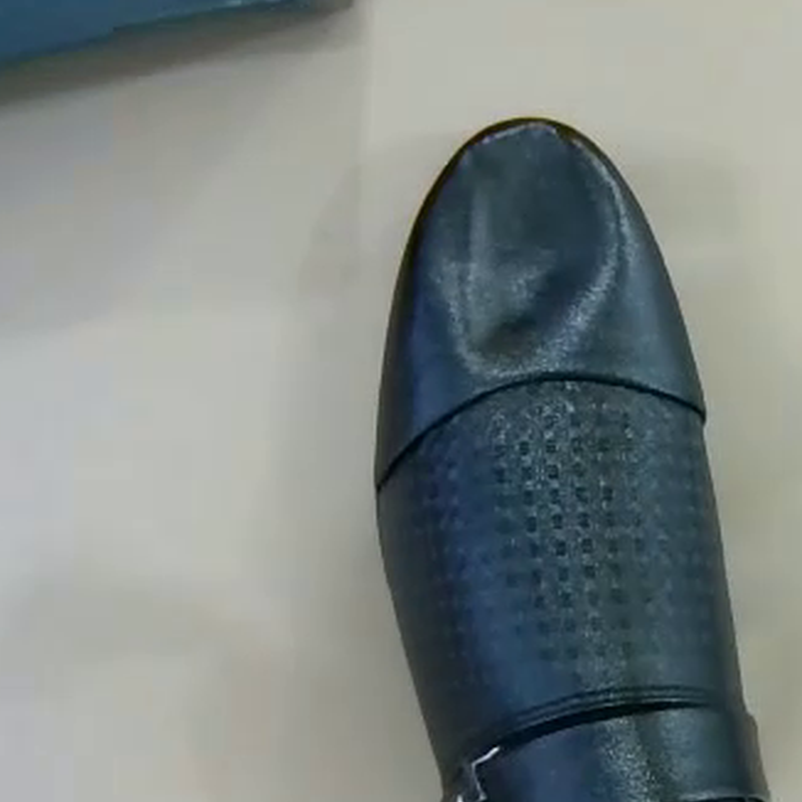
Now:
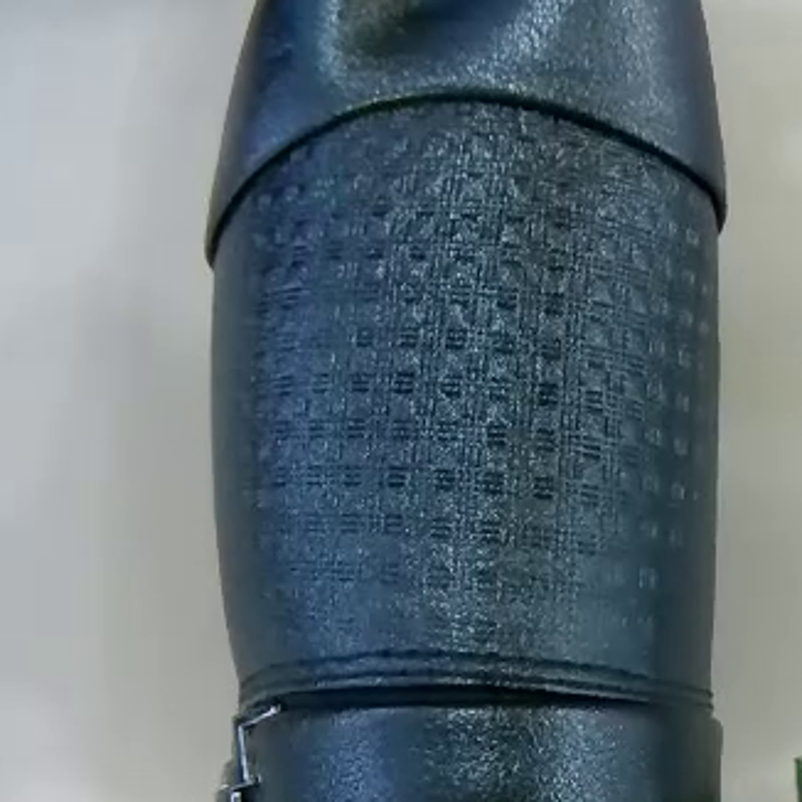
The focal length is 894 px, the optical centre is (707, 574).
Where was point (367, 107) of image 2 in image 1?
[499, 387]
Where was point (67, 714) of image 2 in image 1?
out of view
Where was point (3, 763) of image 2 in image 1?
out of view
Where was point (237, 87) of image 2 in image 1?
[391, 370]
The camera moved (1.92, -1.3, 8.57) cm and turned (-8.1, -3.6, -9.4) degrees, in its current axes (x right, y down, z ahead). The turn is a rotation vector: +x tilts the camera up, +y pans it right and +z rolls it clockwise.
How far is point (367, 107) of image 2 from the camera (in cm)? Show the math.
In image 1: (499, 387)
Lens distortion: too large to triangulate
Depth by eye ≈ 9.8 cm
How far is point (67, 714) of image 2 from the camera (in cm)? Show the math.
In image 1: out of view, so can't triangulate
Depth by eye ≈ 18.3 cm
